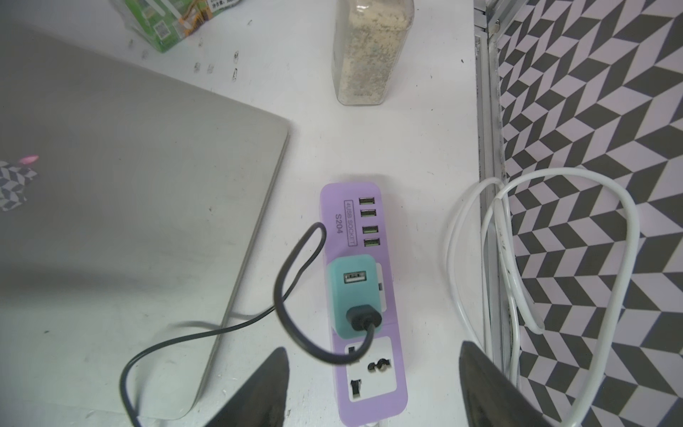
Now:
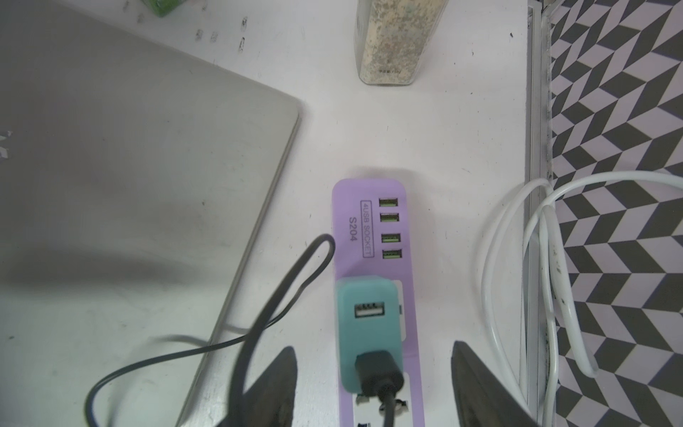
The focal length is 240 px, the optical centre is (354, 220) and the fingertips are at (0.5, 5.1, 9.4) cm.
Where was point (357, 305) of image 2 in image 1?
[346, 274]
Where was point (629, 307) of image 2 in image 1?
[565, 277]
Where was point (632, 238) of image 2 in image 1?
[564, 221]
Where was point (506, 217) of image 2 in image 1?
[464, 209]
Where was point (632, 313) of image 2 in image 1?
[568, 281]
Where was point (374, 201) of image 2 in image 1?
[355, 201]
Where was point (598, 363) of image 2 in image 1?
[546, 326]
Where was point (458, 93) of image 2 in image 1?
[420, 109]
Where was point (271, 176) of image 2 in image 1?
[267, 185]
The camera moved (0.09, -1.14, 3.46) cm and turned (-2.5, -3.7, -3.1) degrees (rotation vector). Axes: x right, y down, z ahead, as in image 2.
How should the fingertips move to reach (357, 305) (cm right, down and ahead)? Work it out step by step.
Match in image 1: (346, 274)
Lens distortion: small
Corrected for the turn = (346, 274) rotated by (2.5, 3.7, 3.1) degrees = (359, 263)
Shift in y = 263 - 305 = -42 px
Pixels from centre = 263 - 220 = 43 px
Depth = (focal length * move down - pixels from centre * move ahead) / shift = (240 * (-1.14) - 43 * 3.46) / (-42) = (-273.6 - 148.78) / (-42) = -422.38 / (-42) = 10.1 cm
Right of the camera ≈ 0.1 cm
Down from the camera ≈ 3.3 cm
From the fingertips = (right, down, depth) - fingertips = (0.1, 3.3, 10.1) - (0.5, 5.1, 9.4) = (-0.4, -1.8, 0.7) cm
Is that point where the fingertips would close? maybe
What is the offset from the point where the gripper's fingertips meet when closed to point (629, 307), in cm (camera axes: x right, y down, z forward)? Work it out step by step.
Match in image 1: (565, 277)
Lens distortion: small
Corrected for the turn = (565, 277) rotated by (2.5, 3.7, 3.1) degrees = (588, 281)
Shift in x = 588 - 629 = -41 px
Pixels from centre = 588 - 354 = 234 px
Depth = (focal length * move right - pixels from centre * move ahead) / shift = (240 * 0.09 - 234 * 3.46) / (-41) = (21.6 - 809.64) / (-41) = -788.04 / (-41) = 19.2 cm
Right of the camera ≈ 22.1 cm
Down from the camera ≈ 6.5 cm
From the fingertips = (right, down, depth) - fingertips = (22.1, 6.5, 19.2) - (0.5, 5.1, 9.4) = (21.6, 1.4, 9.8) cm
Is that point where the fingertips would close? no
